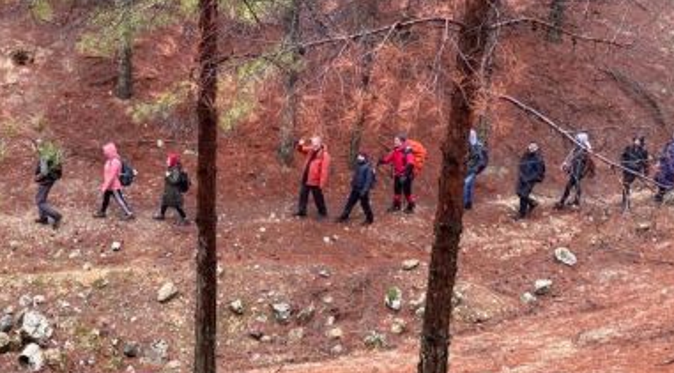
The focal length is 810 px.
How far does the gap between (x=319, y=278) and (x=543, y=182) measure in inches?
279

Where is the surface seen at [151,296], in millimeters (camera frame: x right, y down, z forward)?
(-3051, 1795, 13210)

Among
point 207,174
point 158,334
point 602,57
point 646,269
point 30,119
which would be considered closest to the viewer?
point 207,174

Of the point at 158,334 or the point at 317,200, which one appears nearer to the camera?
the point at 158,334

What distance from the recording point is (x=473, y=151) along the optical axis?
1601 centimetres

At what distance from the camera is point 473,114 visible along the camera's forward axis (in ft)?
22.8

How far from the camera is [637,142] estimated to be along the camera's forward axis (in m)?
15.8

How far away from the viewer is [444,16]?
22.3ft

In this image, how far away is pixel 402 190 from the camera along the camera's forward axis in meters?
16.3

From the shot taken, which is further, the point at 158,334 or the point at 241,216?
the point at 241,216

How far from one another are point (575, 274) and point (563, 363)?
172 inches

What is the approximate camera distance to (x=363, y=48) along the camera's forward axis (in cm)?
680

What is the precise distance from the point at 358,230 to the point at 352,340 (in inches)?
114

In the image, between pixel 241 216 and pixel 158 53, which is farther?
pixel 158 53

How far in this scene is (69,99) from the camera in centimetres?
1819

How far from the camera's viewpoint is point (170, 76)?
19079mm

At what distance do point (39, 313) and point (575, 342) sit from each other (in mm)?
8171

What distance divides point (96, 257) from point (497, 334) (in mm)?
6984

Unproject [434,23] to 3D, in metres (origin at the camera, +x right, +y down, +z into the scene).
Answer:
(0.84, -1.42, 6.98)

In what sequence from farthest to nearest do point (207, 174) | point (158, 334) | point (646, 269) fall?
point (646, 269)
point (158, 334)
point (207, 174)

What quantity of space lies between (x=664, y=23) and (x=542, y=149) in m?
8.18

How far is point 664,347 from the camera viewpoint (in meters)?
10.9

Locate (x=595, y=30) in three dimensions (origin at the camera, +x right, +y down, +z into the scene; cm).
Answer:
(735, -445, 2311)
